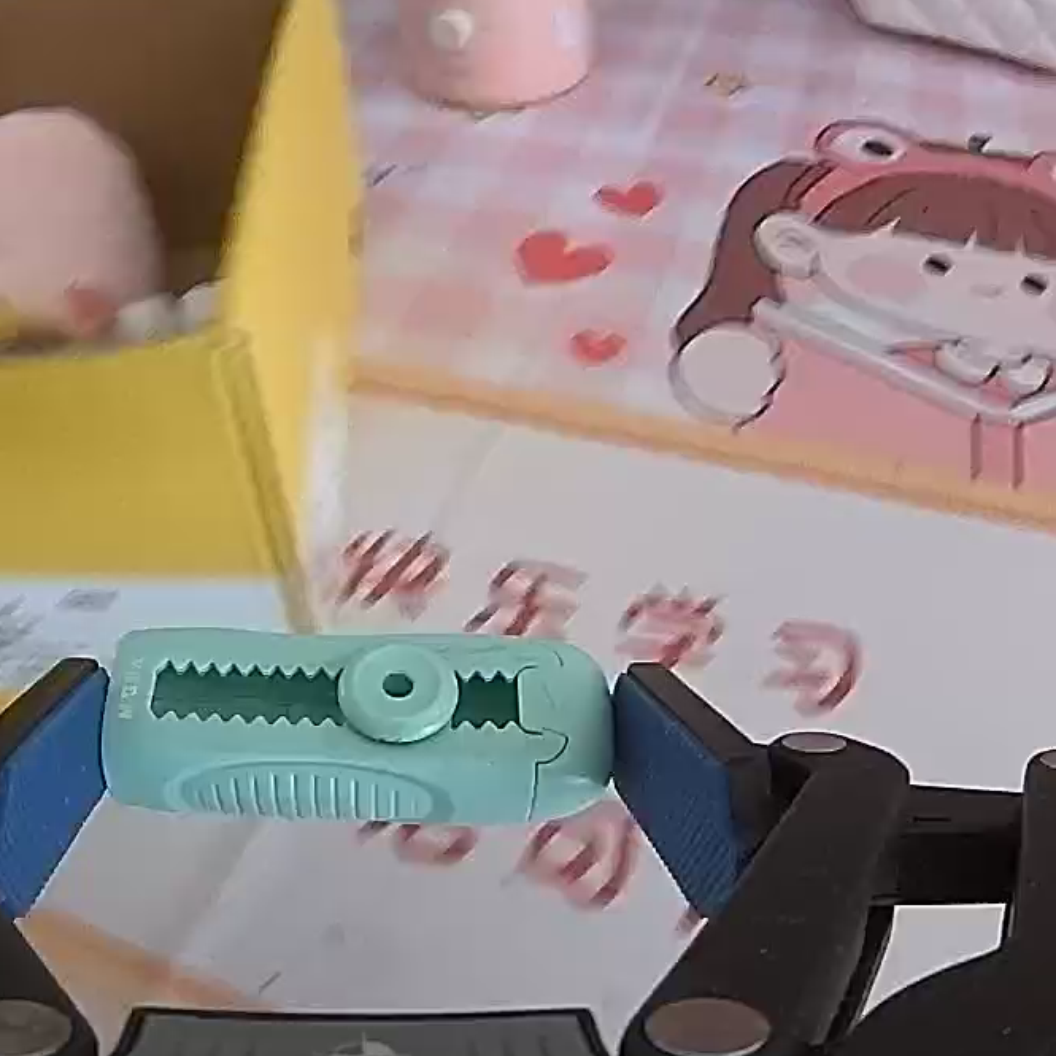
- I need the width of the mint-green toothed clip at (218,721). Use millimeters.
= 20
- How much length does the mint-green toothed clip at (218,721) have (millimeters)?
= 55
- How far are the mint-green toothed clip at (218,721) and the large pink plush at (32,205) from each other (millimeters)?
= 257
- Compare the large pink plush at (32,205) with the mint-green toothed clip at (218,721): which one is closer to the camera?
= mint-green toothed clip
